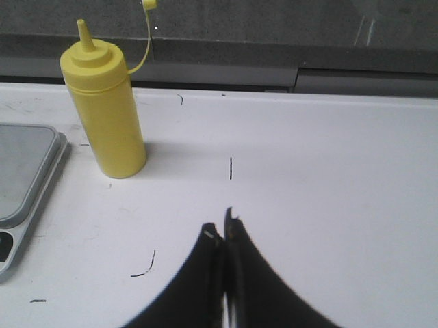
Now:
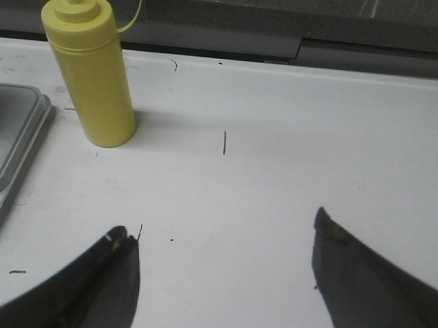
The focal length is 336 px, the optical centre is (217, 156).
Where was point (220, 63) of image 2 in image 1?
[223, 95]
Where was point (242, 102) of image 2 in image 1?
[246, 130]
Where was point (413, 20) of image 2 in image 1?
[402, 46]
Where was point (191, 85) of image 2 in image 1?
[197, 117]
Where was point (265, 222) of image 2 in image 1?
[274, 243]
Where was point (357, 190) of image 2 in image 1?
[362, 208]
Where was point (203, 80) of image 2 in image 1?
[208, 112]
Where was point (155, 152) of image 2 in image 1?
[165, 181]
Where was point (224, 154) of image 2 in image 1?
[230, 179]
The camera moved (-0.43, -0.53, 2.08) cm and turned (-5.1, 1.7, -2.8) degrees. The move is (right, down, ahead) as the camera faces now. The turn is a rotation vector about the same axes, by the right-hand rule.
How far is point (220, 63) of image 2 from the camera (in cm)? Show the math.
Same point in image 1: (223, 95)
Lens distortion: small
With the camera's turn undone = (223, 95) rotated by (5.1, -1.7, 2.8) degrees = (217, 64)
Disparity in x = 217 − 220 = -3 px, too small to triangulate
Estimated depth ≈ 52.2 cm
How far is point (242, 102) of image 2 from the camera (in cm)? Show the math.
Same point in image 1: (246, 130)
Lens distortion: small
With the camera's turn undone = (246, 130) rotated by (5.1, -1.7, 2.8) degrees = (238, 101)
Disparity in x = 238 − 242 = -4 px, too small to triangulate
Estimated depth ≈ 47.9 cm
